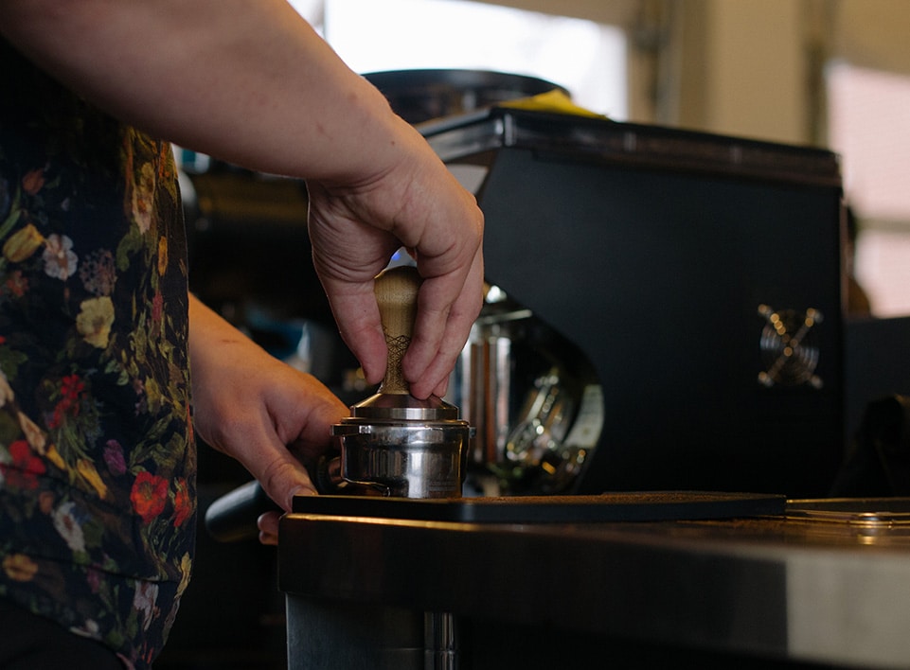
the camera and point (x=386, y=315) less than 2 ft apart? Yes or no? no
In terms of distance to the camera, which is greater: point (x=157, y=411) or point (x=521, y=194)? point (x=521, y=194)
Estimate the camera's range to the black espresso machine body. No need to be exact. 5 ft
What distance is there between the black espresso machine body at (x=671, y=290) and point (x=157, y=411)? No need to be exact. 2 ft
